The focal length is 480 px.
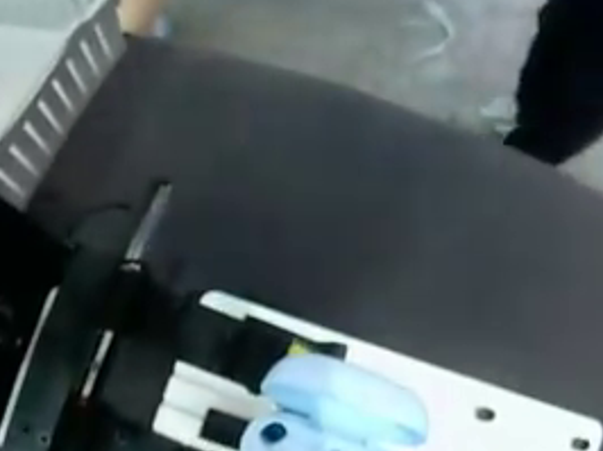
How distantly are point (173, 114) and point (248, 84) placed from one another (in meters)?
0.063

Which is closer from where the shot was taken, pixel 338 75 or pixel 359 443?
pixel 359 443

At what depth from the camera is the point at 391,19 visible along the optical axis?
4.508 ft

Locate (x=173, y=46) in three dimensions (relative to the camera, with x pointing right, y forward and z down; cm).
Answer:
(-10.9, 39.0, -16.0)

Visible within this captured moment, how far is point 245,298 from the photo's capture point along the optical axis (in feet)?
1.014

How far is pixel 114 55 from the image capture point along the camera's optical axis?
14.92 inches

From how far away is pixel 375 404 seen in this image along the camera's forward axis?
0.383 feet

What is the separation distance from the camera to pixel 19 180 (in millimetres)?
318

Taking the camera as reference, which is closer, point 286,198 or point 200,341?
point 200,341

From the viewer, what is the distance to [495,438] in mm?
267

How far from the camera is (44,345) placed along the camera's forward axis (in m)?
0.131

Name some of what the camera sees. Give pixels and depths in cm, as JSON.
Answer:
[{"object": "grey slatted box", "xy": [62, 100], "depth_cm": 33.4}]

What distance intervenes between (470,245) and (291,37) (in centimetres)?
118.9

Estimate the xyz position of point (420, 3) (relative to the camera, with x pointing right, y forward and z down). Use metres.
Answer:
(0.376, 1.405, -0.731)

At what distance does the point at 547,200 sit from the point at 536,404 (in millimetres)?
153

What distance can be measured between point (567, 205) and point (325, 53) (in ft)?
3.638

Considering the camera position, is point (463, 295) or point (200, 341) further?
point (463, 295)

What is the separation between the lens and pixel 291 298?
12.16 inches
